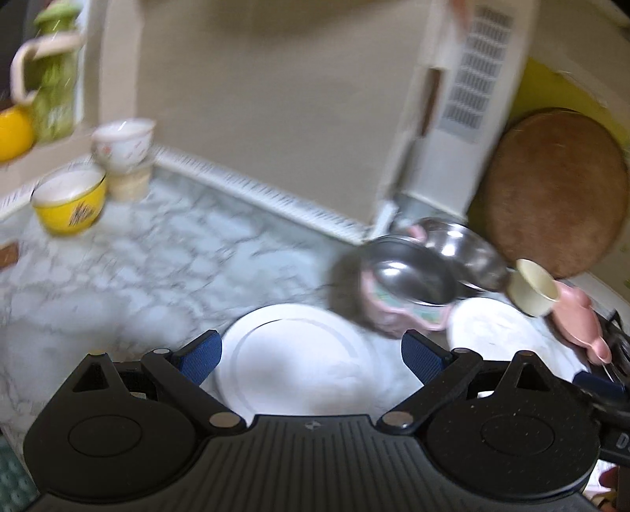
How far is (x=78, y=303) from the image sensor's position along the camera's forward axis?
0.268 metres

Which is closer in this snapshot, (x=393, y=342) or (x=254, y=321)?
(x=254, y=321)

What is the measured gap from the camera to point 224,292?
1.120 feet

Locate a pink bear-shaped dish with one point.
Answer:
(579, 321)

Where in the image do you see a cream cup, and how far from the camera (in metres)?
[533, 289], 0.402 metres

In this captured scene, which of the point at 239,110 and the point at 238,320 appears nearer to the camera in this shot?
the point at 238,320

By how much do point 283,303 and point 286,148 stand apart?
0.659ft

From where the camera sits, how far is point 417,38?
0.228 metres

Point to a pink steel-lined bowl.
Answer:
(401, 295)

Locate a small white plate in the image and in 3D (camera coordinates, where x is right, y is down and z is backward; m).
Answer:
(295, 354), at (-0.016, 0.095, -0.293)

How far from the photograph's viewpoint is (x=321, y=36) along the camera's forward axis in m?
0.267

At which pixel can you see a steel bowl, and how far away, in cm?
(460, 245), 49.7 cm

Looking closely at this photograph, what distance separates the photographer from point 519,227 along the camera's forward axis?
1.611ft

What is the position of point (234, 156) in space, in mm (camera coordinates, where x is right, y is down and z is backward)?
(-115, -158, -410)

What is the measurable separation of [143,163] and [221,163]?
14.2 centimetres

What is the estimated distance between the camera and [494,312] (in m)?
0.379

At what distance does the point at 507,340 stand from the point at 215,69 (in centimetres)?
58.5

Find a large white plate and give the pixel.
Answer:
(491, 331)

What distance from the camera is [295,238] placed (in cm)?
42.0

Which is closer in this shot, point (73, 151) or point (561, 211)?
point (73, 151)

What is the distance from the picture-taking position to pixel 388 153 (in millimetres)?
318

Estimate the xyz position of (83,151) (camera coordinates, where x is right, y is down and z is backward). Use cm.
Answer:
(-40.8, -19.8, -38.3)

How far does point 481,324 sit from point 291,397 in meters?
0.290
